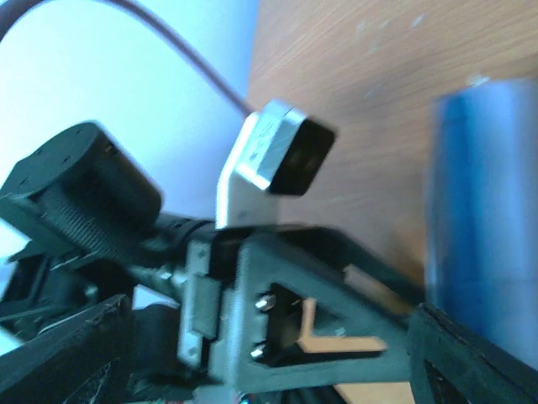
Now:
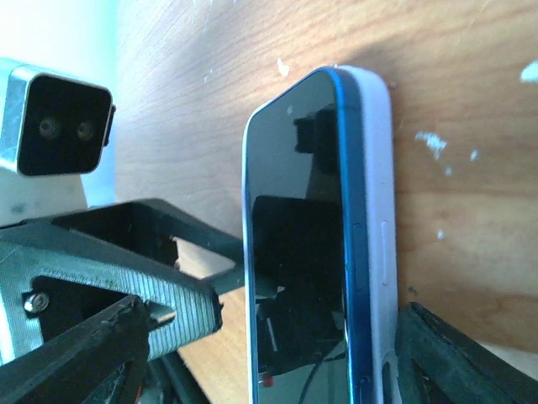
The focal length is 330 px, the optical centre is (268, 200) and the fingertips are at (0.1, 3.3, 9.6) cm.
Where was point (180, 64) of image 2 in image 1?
[333, 83]
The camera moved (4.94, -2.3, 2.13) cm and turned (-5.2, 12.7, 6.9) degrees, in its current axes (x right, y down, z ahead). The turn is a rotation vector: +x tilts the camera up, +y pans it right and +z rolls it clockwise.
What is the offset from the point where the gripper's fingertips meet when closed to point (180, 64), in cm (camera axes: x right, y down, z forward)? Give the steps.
Same point in image 1: (333, 83)
Lens distortion: small
Without the rotation = (333, 83) rotated by (5.2, -12.7, -6.9) degrees = (244, 47)
Parallax in x = 244 - 180 = 64 px
Pixels from centre = 244 - 268 = -24 px
Depth = (focal length * move right - pixels from centre * move ahead) / parallax = (330 * 4.94 - (-24) * 2.13) / 64 = (1630.2 - (-51.12)) / 64 = 1681.32 / 64 = 26.3 cm
Right of the camera: about -7.1 cm
Down from the camera: about -10.9 cm
From the fingertips = (right, down, depth) - fingertips = (-7.1, -10.9, 26.3) - (0.1, 3.3, 9.6) = (-7.2, -14.2, 16.7) cm
Would the fingertips close on that exact spot? no
